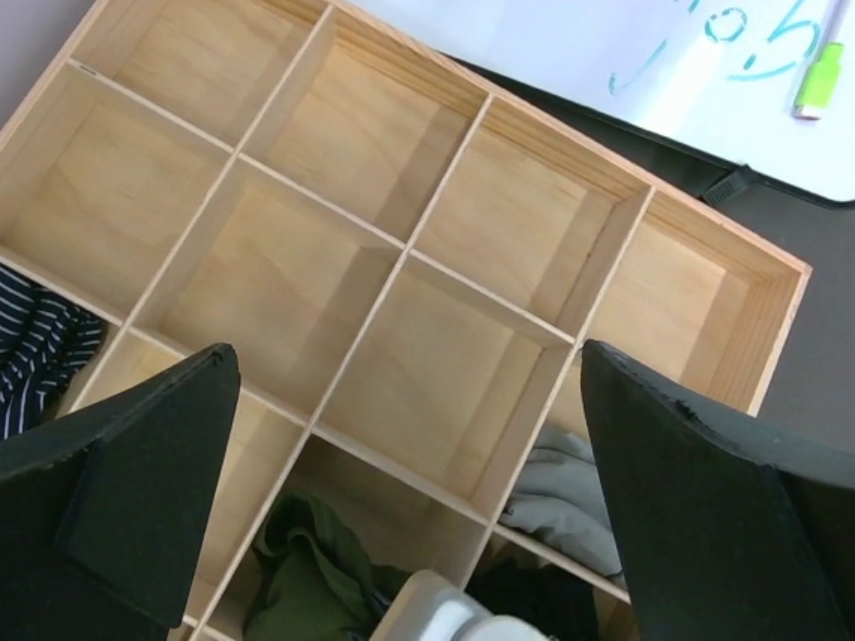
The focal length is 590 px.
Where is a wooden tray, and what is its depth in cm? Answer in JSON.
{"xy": [239, 164], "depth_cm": 33.5}
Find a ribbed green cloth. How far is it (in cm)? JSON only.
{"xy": [323, 592], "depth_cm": 29.4}
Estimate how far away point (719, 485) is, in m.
0.08
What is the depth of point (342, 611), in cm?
29.1
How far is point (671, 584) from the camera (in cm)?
9.7
